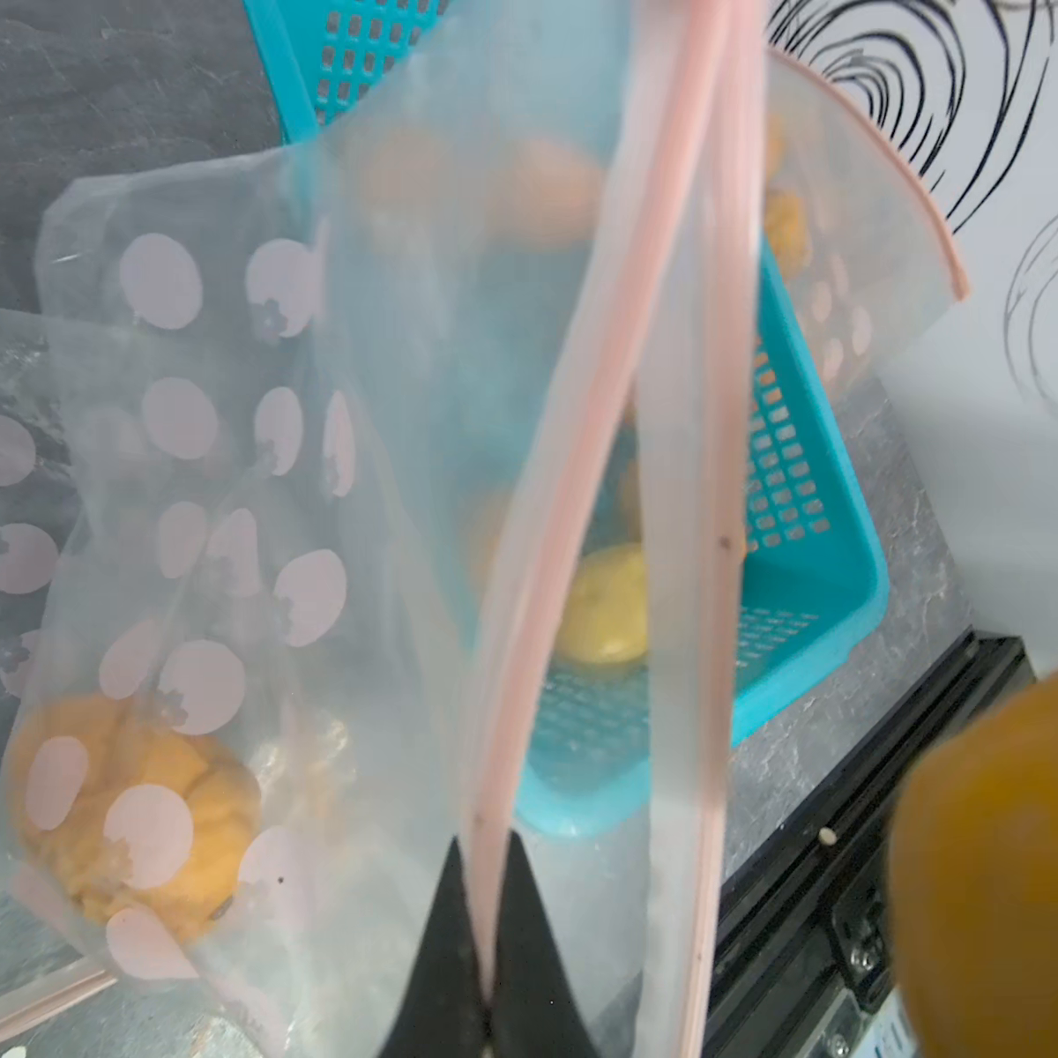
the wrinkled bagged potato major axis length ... 9 centimeters
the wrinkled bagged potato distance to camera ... 20 centimeters
